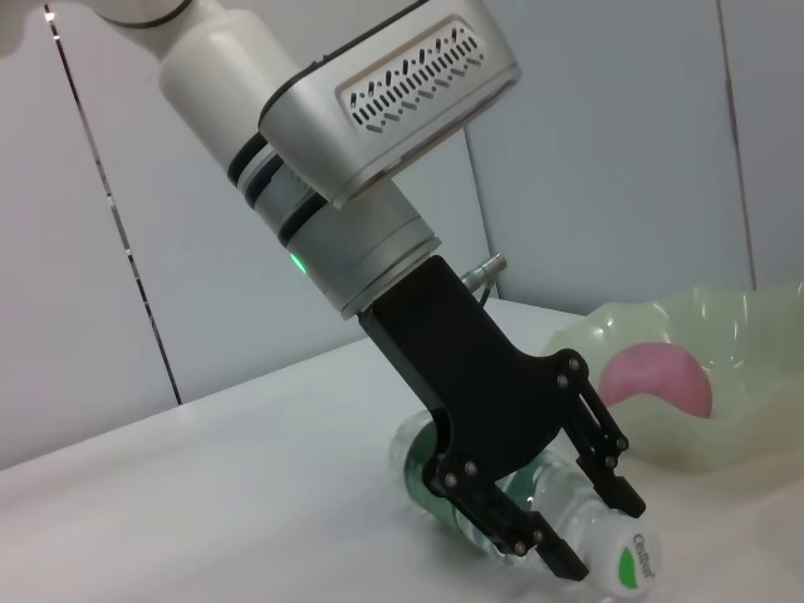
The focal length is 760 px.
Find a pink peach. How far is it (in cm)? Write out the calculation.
Pixel: (652, 378)
Opposite edges: (603, 370), (710, 383)
Size in pixels = √((710 − 603)² + (383 − 370)²) = 108 px
Real size ≈ 6.7 cm
Distance = focal length × real size ÷ size in pixels = 760 × 6.7 ÷ 108 = 47.1 cm
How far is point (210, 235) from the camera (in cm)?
81.4
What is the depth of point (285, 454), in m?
0.619
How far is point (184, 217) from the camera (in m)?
0.799
